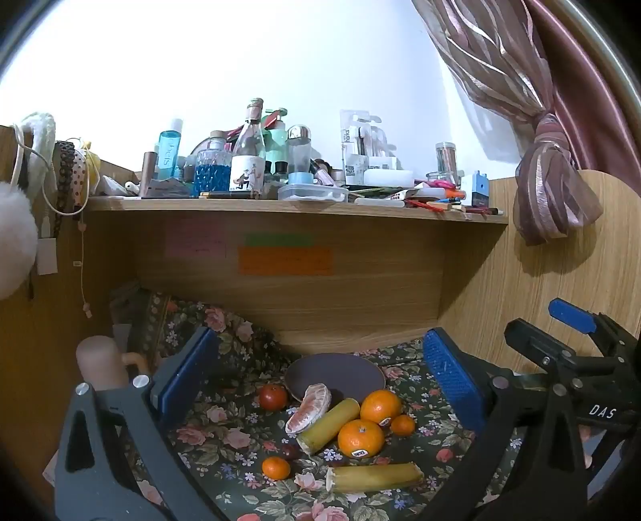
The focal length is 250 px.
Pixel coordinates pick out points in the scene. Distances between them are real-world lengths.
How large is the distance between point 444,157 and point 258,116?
1.416ft

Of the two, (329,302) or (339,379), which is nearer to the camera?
(339,379)

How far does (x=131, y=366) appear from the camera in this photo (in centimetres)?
26.9

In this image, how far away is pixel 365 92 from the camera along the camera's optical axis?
20.55 inches

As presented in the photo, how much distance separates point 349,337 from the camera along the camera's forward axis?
1.908 feet

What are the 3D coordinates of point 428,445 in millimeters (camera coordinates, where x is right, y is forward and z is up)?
(157, 253, -270)

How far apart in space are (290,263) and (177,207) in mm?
294

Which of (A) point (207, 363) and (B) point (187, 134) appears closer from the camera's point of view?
(A) point (207, 363)

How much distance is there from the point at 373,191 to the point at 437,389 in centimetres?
39.6

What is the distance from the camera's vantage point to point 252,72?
1.508ft

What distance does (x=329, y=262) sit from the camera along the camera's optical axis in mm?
548

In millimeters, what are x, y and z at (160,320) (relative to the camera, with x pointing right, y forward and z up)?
(-275, 352, -106)

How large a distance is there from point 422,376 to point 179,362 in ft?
1.673

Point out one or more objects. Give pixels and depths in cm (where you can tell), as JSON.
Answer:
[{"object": "red tomato-like fruit", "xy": [273, 397], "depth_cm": 34.7}, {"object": "floral-clothed table", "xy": [405, 481]}, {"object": "clear lidded box", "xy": [313, 193]}, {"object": "small dark fruit", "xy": [289, 452], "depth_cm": 24.8}, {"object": "small mandarin", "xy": [403, 425], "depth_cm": 28.2}]

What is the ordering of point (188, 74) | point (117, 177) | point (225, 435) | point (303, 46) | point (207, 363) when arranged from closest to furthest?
point (207, 363) < point (225, 435) < point (117, 177) < point (188, 74) < point (303, 46)

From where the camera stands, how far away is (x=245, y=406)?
1.162 feet

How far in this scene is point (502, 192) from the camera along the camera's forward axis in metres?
0.393

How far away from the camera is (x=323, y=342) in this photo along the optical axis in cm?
57.0
